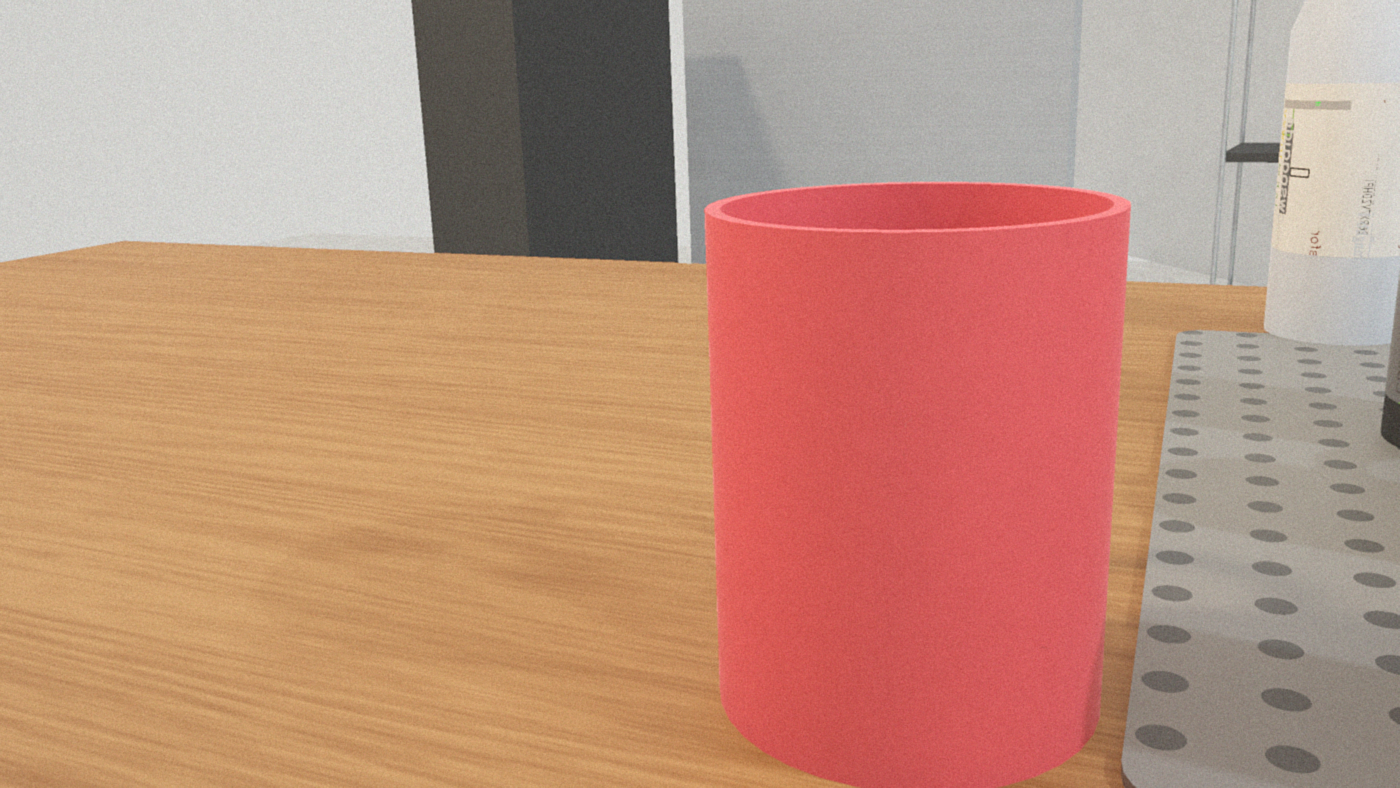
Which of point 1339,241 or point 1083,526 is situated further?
point 1339,241

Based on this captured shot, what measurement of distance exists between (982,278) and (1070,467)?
0.138ft

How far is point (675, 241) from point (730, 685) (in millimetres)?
1719

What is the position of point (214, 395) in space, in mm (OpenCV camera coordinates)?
(-216, 1, 540)

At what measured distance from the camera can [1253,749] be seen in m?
0.24

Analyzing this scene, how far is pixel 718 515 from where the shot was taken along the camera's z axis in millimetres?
253

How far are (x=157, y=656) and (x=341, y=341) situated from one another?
0.36 m

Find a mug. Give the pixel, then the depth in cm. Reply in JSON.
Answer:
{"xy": [915, 473], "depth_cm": 21.6}

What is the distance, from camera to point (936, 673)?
226 millimetres

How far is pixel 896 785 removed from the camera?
0.23 m

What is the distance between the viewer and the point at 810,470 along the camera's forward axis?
223mm

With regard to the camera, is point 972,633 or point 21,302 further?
point 21,302

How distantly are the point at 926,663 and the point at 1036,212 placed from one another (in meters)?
0.10

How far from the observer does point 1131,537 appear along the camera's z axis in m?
0.35

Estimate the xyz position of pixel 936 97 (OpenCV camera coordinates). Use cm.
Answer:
(37.4, -46.9, 192.2)

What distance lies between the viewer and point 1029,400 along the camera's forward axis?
214 mm

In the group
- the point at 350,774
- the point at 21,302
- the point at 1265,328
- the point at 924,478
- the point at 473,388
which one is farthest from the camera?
the point at 21,302

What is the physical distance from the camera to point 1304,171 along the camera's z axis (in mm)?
545
